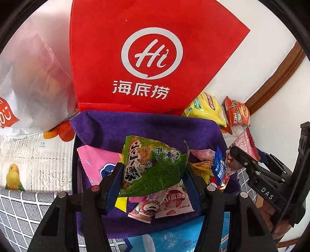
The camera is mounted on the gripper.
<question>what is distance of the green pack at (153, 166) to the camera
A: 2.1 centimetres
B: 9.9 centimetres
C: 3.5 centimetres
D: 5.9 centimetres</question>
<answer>B: 9.9 centimetres</answer>
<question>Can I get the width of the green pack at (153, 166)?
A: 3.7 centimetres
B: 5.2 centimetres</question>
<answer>B: 5.2 centimetres</answer>
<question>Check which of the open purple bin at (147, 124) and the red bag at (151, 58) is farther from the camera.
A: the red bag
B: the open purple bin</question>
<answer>B: the open purple bin</answer>
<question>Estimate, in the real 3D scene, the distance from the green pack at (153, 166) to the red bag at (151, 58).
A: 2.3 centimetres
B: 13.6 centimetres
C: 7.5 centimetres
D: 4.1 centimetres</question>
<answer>B: 13.6 centimetres</answer>
